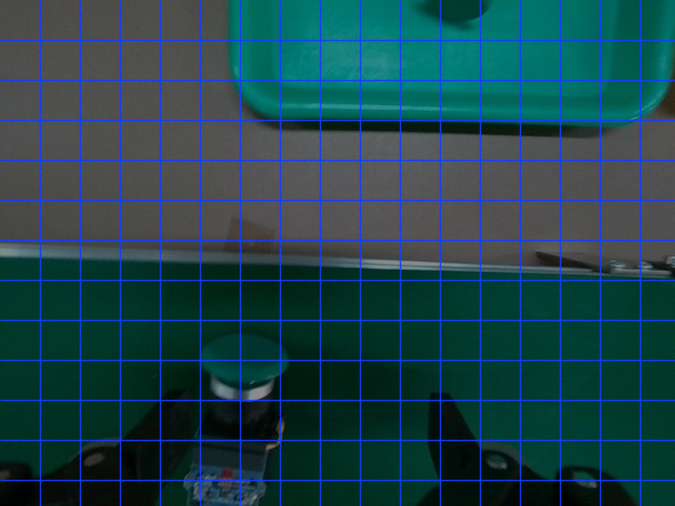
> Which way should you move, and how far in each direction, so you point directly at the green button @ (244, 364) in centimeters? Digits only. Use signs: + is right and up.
-3.3, 0.7
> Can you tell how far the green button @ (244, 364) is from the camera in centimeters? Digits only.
18.5
